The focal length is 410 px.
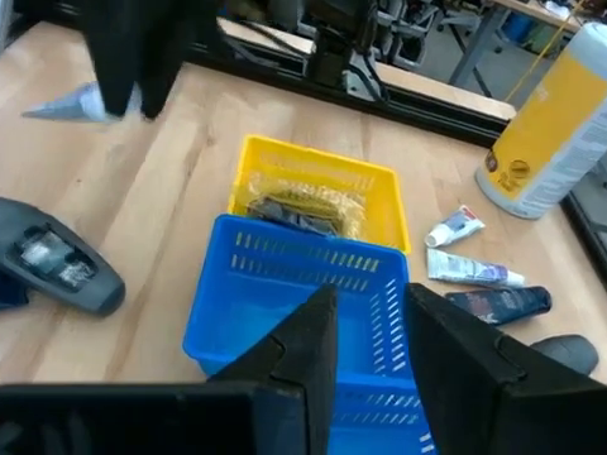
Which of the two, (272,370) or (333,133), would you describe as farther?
(333,133)

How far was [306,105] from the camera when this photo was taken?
558 millimetres

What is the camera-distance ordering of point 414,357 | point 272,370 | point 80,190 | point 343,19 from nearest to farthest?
point 272,370 → point 414,357 → point 80,190 → point 343,19

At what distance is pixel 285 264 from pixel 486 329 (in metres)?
0.27

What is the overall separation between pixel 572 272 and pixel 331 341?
50.2cm

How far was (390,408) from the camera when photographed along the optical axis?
10.52 inches

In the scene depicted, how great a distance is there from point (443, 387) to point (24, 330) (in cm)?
29.1

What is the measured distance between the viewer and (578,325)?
0.41 m

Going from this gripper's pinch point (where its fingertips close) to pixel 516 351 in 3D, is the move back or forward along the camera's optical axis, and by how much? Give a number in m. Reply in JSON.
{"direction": "back", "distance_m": 0.043}

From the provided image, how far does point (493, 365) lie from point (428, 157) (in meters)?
0.53

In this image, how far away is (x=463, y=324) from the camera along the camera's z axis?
0.253ft

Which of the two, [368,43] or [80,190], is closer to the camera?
[80,190]

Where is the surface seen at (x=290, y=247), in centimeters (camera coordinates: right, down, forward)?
(-1.0, 1.5, 32.2)

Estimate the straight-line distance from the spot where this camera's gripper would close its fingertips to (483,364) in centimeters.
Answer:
4.8

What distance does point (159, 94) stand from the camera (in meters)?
0.22

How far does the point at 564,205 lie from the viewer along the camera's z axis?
55.7 cm

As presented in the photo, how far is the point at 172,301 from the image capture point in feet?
1.04

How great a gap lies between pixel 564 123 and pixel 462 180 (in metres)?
0.14

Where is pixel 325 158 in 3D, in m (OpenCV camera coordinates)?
(0.022, -0.067, 0.396)

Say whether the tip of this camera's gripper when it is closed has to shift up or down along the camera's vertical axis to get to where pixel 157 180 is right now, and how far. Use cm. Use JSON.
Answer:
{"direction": "up", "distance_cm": 6.4}

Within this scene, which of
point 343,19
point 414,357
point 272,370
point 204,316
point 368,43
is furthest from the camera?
point 368,43

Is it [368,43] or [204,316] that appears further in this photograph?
[368,43]

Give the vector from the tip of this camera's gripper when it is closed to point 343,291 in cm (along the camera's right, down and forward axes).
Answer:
(1.8, 3.6, 24.6)

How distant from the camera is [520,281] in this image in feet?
1.32

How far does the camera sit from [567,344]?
333mm

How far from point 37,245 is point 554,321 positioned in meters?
0.46

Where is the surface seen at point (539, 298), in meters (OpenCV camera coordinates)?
(0.232, 0.070, 0.384)
